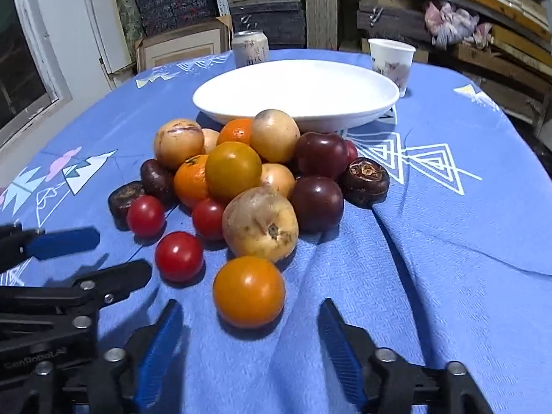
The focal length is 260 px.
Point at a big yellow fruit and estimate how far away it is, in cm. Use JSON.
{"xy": [232, 166], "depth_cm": 15.5}
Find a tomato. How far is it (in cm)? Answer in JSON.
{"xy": [178, 258], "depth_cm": 15.1}
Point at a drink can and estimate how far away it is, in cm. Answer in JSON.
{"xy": [251, 46], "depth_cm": 36.0}
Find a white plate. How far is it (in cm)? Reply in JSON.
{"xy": [326, 95], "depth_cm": 30.1}
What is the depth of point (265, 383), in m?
0.118
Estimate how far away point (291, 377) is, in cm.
11.7
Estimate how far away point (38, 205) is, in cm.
27.0
